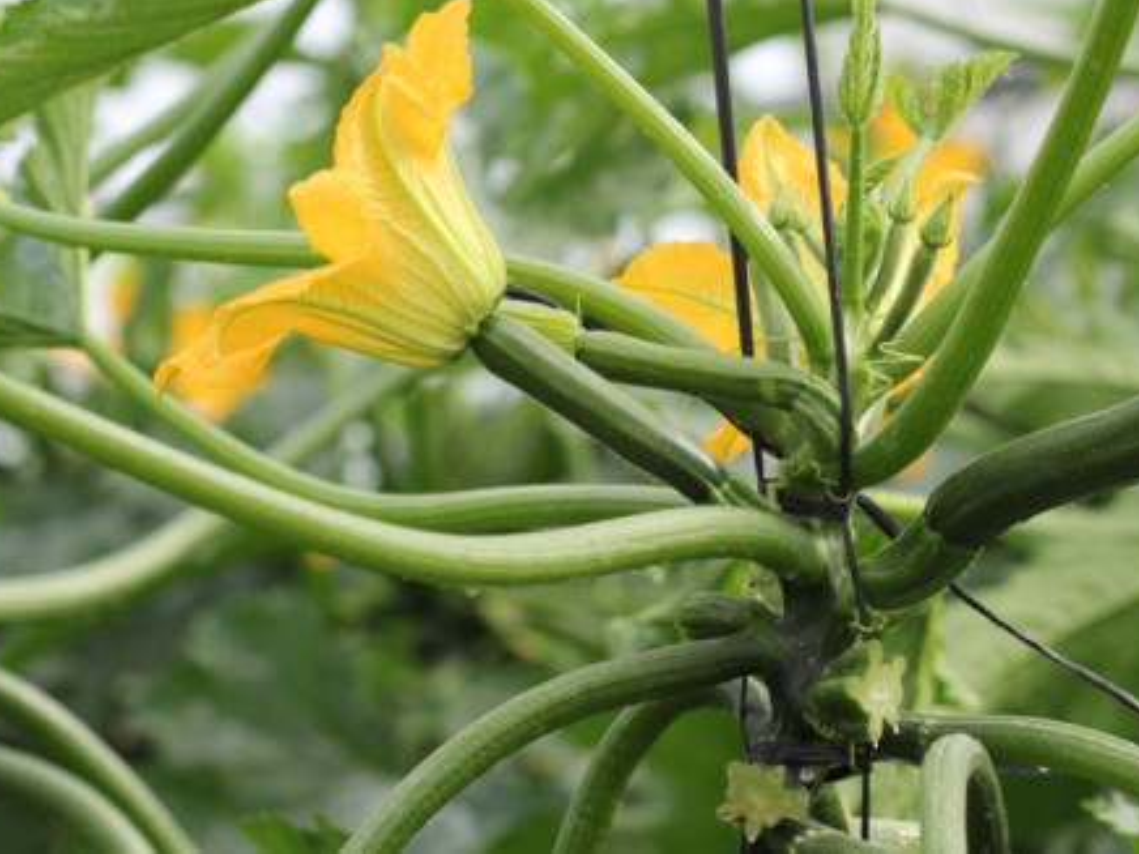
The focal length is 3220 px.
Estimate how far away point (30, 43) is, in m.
1.36
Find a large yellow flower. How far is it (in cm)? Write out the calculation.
Location: (785, 210)
Edges: (667, 309), (960, 142)
Span in the image = sqrt((960 - 667)^2 + (309 - 142)^2) = 337 px
True span: about 15.0 cm
Distance = focal length * true span / span in the image = 3220 * 15.0 / 337 = 143.3 cm
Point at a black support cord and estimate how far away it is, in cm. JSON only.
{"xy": [1027, 638], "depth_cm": 137.3}
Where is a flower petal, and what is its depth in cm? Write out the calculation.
Location: (320, 319)
Edges: (160, 366), (440, 314)
Span in the image = sqrt((440 - 160)^2 + (366 - 314)^2) = 285 px
True span: about 11.4 cm
Distance = focal length * true span / span in the image = 3220 * 11.4 / 285 = 128.8 cm
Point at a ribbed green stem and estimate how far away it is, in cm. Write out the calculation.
Location: (390, 505)
Edges: (87, 353), (683, 505)
Span in the image = sqrt((683 - 87)^2 + (505 - 353)^2) = 615 px
True span: about 26.2 cm
Distance = focal length * true span / span in the image = 3220 * 26.2 / 615 = 137.2 cm
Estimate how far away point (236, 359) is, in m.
1.30
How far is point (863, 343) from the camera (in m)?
1.34
